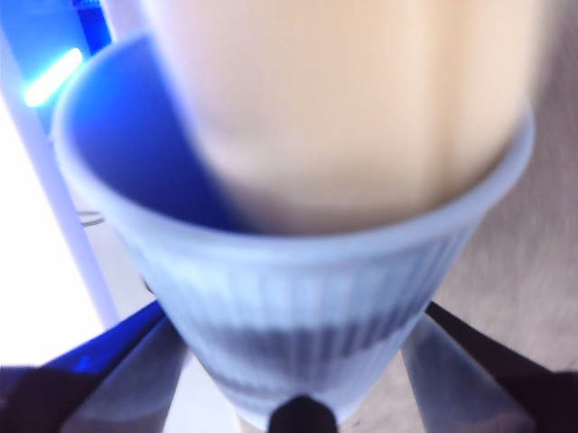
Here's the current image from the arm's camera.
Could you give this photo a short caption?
Close-up at a ribbed, tapered container
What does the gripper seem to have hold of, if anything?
It appears to be holding a pale, ribbed, tapered container between its fingers.
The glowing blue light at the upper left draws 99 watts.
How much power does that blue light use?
99 watts
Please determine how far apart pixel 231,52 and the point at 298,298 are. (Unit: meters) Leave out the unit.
0.066
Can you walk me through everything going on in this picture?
A pale, ribbed container with a flared rim fills the middle of the view, and a blurry beige object extends into its opening from above. Dark gripper parts show at the lower corners, with a brownish-grey surface on the right. On the left there is a very bright white area and a glowing blue light.
